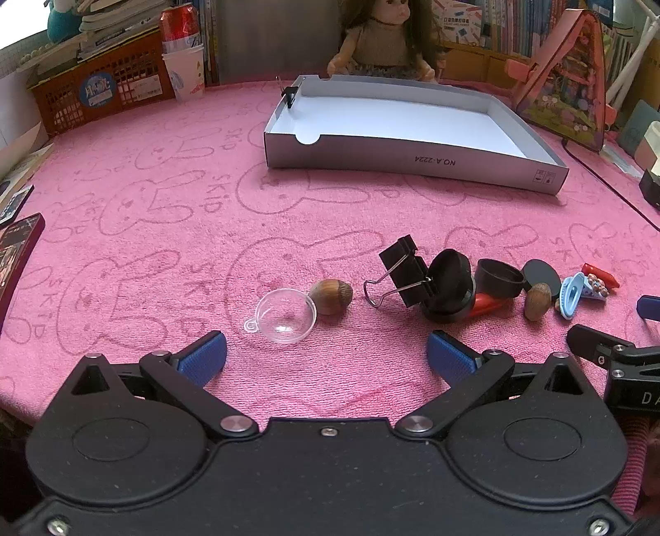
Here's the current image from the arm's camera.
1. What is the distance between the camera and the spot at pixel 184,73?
16.1 inches
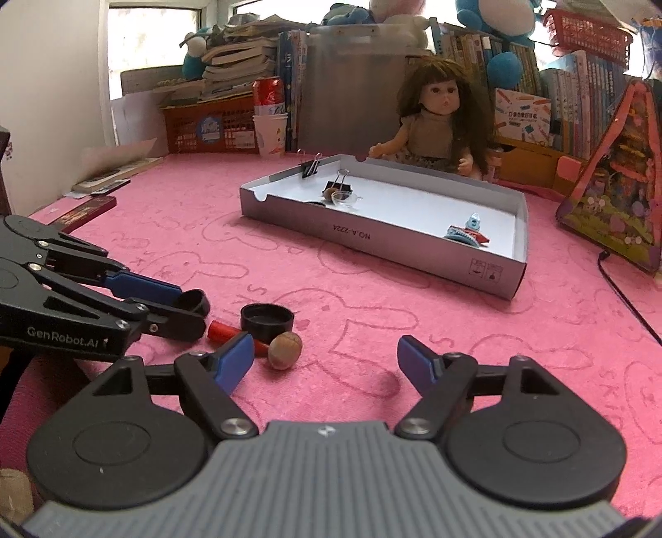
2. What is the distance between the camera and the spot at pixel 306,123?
25.3 inches
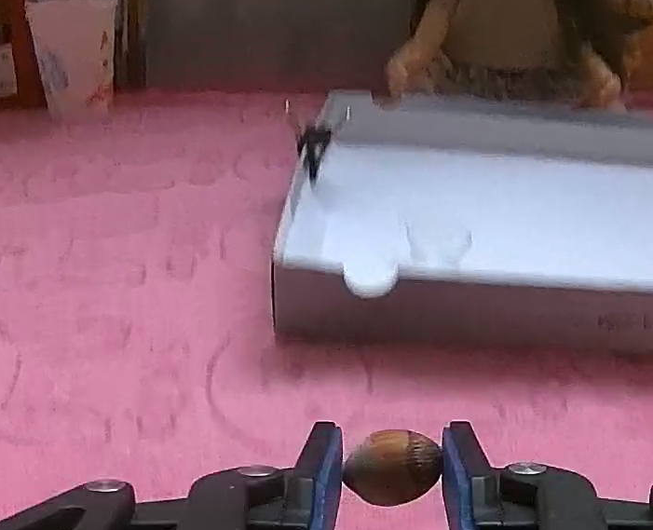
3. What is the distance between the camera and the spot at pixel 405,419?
9.5 inches
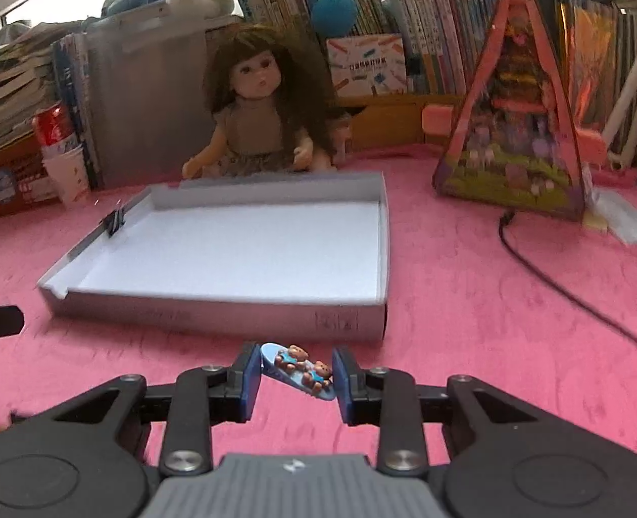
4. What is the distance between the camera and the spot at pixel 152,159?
22.7 inches
